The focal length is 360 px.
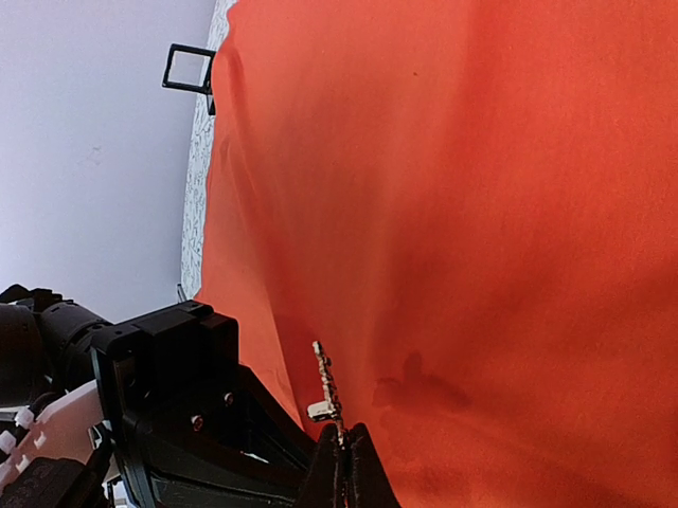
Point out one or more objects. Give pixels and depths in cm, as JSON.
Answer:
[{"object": "shirt", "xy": [477, 212], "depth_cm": 11.0}, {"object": "small black square box", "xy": [192, 50], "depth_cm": 42.5}, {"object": "glittery brooch", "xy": [326, 382], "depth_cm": 11.2}]

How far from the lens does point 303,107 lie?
0.217 meters

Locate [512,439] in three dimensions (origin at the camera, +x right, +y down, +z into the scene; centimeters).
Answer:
(5.3, 5.8, 9.3)

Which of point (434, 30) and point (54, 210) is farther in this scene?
point (54, 210)

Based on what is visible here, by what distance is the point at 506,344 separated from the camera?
9.9 cm

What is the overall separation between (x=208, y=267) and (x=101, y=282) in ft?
1.332

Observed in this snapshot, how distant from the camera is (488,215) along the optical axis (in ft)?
0.347

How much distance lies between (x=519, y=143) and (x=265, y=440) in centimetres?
15.4

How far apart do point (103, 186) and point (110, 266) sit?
171mm

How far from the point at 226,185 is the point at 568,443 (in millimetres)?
379

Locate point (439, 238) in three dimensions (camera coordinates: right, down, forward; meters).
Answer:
(0.035, -0.005, 0.124)

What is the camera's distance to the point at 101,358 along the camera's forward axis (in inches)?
4.26

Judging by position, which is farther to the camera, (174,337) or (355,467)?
(174,337)

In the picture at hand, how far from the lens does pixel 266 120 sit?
0.904 ft

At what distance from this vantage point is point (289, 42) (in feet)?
0.792

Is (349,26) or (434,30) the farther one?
(349,26)

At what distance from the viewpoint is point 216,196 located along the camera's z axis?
1.363 ft

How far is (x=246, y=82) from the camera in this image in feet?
1.092
